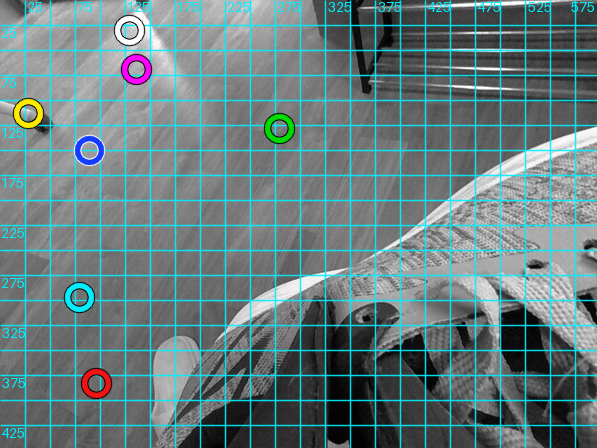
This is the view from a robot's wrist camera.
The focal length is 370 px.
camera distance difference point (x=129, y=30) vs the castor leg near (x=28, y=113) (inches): 11
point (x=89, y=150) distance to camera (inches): 43
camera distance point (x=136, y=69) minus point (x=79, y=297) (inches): 19
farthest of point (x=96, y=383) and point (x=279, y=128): point (x=279, y=128)
